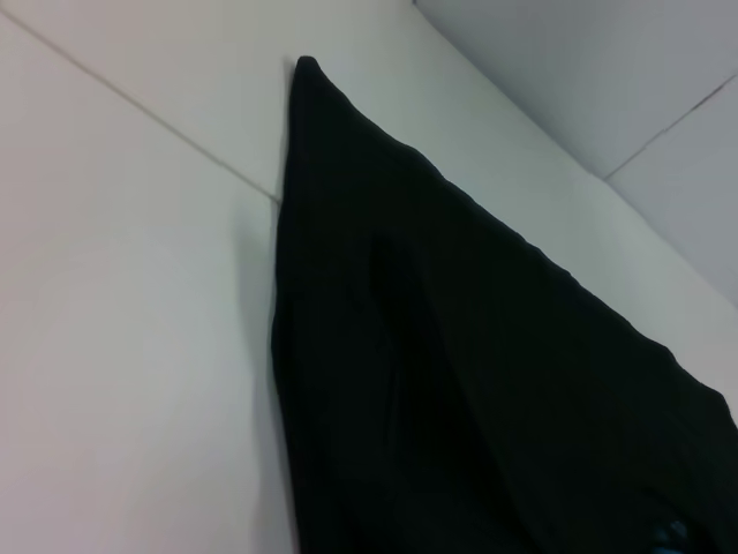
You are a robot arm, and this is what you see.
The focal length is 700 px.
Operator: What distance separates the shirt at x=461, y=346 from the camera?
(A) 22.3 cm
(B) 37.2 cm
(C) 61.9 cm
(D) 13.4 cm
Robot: B
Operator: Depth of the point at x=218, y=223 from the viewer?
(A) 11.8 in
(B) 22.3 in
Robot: A
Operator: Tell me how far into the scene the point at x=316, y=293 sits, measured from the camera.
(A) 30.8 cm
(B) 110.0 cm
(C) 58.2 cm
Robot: A
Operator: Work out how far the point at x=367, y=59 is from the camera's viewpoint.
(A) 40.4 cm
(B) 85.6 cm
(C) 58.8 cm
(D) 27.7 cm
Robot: C
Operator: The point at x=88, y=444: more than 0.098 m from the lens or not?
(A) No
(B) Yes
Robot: B
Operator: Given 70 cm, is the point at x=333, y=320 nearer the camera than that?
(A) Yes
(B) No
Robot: A
